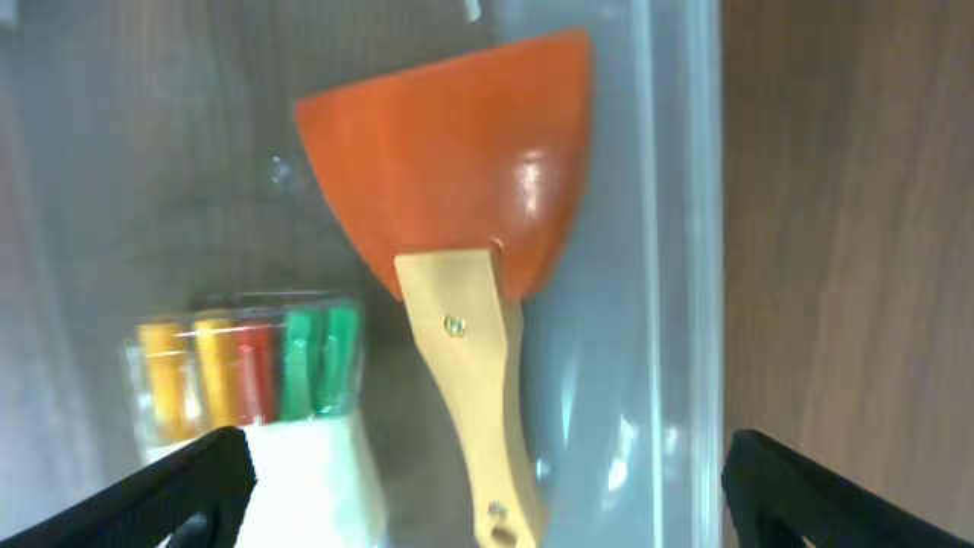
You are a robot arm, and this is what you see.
Report fingertip-to-orange scraper at (457, 145) range. Give it in inches. No need to be exact.
3

